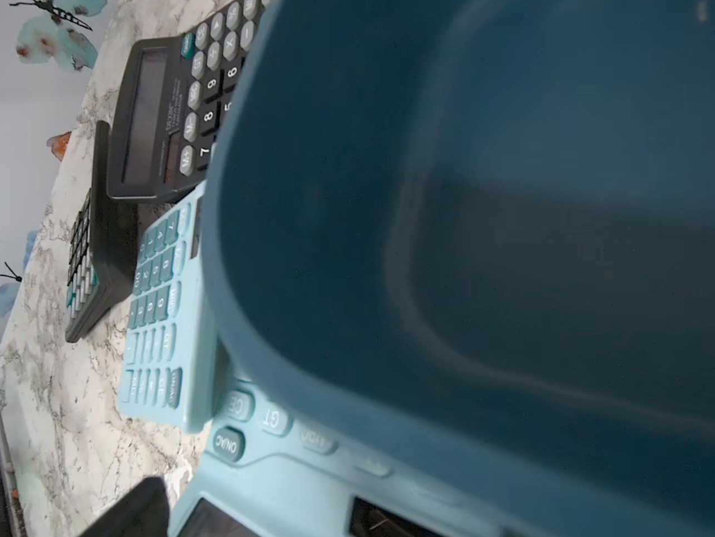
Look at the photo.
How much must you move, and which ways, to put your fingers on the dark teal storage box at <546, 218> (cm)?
Right: 6 cm, up: 6 cm and forward: 5 cm

